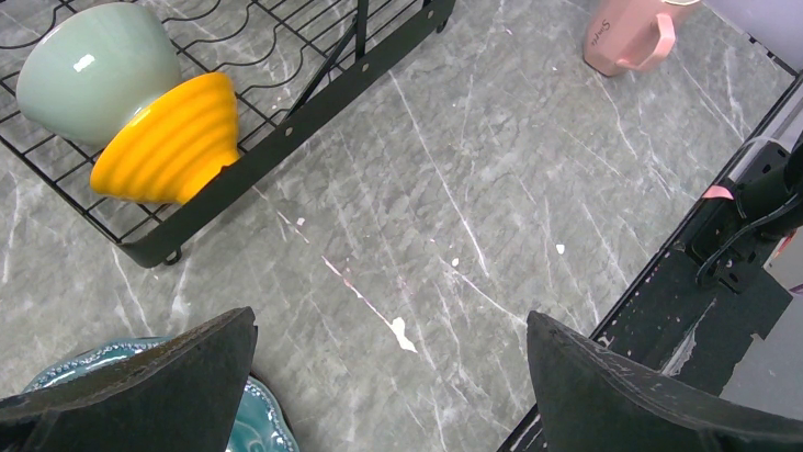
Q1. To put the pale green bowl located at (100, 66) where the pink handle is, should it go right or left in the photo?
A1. right

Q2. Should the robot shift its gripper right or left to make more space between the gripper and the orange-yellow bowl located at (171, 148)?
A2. right

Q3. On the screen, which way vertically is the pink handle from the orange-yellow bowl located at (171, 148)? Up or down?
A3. up

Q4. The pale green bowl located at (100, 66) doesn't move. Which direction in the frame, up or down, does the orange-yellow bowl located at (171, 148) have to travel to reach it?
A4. up

